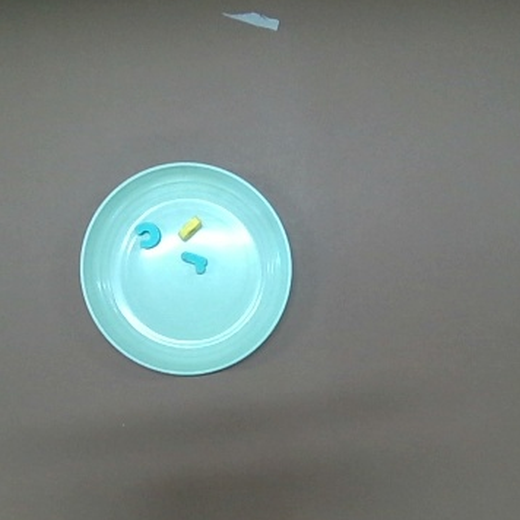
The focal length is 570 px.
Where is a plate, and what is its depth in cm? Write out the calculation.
Pixel: (184, 307)
Endpoints: (111, 193), (261, 343)
Size in the image = √((261 - 111)² + (343 - 193)²) = 212 px
Physical size ≈ 19.9 cm
Distance from the camera = focal length × physical size / size in the image = 570 × 19.9 / 212 = 53.5 cm
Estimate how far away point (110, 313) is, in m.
0.54
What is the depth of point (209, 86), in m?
0.54
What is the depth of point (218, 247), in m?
0.55
